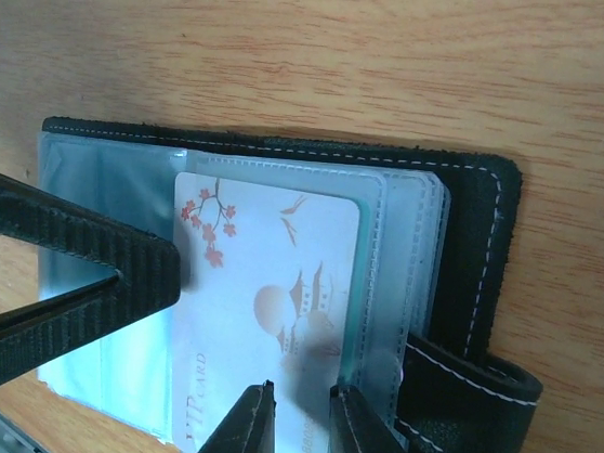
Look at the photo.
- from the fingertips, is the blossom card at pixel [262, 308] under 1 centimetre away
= No.
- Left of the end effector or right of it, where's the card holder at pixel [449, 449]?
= right
